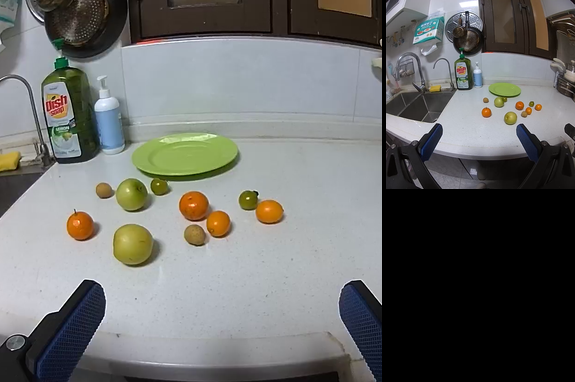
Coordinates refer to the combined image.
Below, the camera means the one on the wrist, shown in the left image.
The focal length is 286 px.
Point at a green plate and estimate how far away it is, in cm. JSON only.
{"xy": [185, 155], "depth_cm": 60.9}
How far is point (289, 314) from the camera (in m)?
0.266
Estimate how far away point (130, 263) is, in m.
0.318
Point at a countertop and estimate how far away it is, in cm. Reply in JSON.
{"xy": [311, 248], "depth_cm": 35.0}
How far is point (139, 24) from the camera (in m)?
0.623
